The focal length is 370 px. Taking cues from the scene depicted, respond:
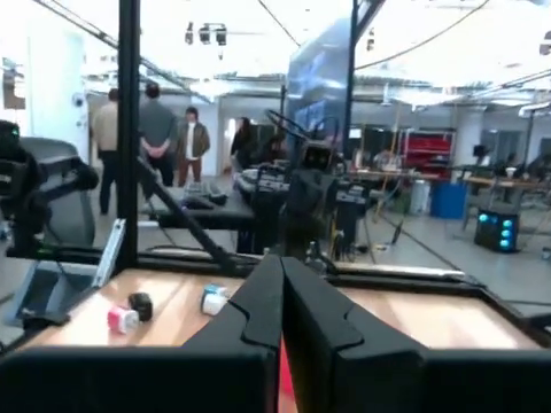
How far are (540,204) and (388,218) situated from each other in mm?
2047

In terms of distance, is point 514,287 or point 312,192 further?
point 514,287

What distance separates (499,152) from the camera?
542.2cm

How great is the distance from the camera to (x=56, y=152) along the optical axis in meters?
1.505

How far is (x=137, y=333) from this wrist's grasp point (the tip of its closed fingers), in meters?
0.491

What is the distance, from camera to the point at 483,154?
17.278ft

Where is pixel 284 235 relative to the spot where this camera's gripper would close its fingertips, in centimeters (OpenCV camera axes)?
(1.5, 4.1, 66.5)

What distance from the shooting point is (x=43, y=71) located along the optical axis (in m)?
3.846

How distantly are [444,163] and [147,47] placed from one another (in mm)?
4490

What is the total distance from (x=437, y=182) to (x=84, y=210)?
18.605 ft

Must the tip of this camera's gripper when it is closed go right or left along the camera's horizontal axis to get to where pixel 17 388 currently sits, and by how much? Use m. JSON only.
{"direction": "left", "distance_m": 0.027}

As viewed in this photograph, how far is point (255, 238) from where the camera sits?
119.8cm

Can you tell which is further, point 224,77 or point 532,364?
point 224,77

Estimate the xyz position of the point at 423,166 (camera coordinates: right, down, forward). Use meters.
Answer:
(2.149, -0.579, 5.663)

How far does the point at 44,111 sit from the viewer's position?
12.814 ft

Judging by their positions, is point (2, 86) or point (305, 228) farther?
point (2, 86)

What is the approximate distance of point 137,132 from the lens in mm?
759

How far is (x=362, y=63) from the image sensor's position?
5.160 meters

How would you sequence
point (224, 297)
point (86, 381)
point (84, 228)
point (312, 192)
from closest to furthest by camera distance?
point (86, 381) < point (312, 192) < point (224, 297) < point (84, 228)

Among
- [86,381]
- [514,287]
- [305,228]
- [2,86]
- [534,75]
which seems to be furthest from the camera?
[534,75]

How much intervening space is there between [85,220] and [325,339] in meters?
1.828

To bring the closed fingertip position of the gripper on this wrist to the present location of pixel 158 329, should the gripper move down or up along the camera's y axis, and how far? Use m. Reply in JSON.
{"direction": "down", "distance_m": 0.163}

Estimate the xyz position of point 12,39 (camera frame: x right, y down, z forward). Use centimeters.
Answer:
(-314.1, -199.5, 419.3)

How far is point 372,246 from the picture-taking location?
4436mm

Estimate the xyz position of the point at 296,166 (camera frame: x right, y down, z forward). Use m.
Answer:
(0.035, -0.069, 0.657)

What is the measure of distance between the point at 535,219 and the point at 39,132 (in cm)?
645.8

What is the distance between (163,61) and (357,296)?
196.22 inches
